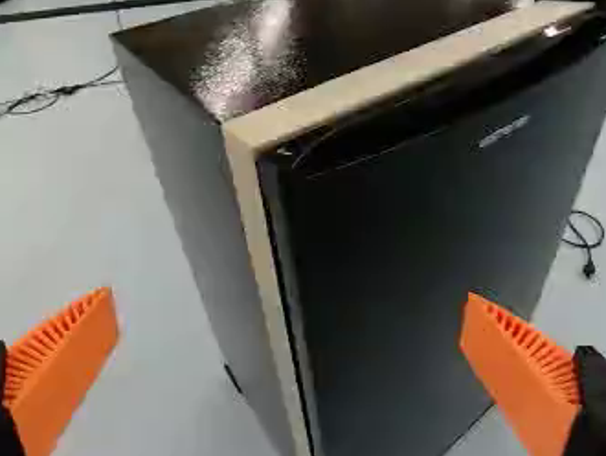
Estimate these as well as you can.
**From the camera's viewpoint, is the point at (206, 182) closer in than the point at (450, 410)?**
Yes

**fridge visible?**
Yes

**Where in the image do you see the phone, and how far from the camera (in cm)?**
I don't see any phone in this image.

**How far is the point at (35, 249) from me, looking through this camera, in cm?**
146.1 cm

